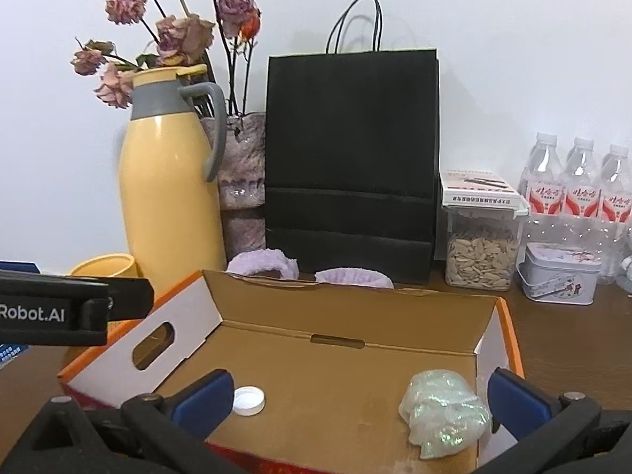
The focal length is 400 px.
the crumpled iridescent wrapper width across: 5.6 cm
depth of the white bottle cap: 32.3 cm
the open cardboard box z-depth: 41.3 cm
